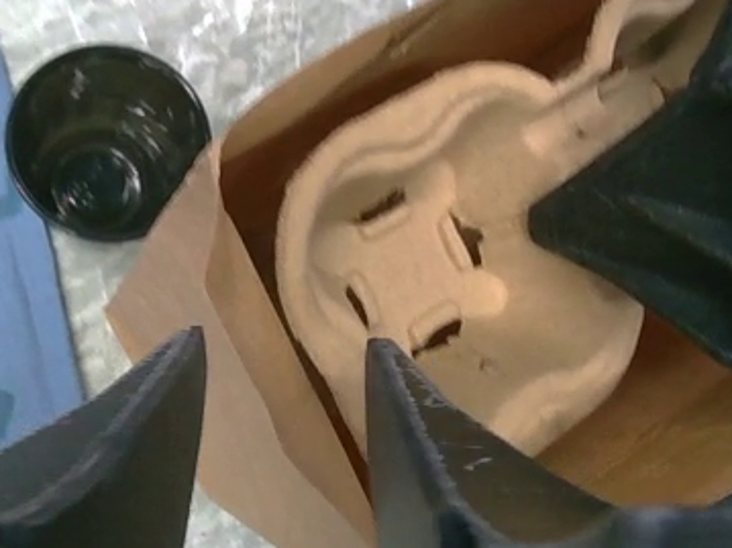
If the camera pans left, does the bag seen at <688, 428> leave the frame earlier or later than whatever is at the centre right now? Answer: earlier
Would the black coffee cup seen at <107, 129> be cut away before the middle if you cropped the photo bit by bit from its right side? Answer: no
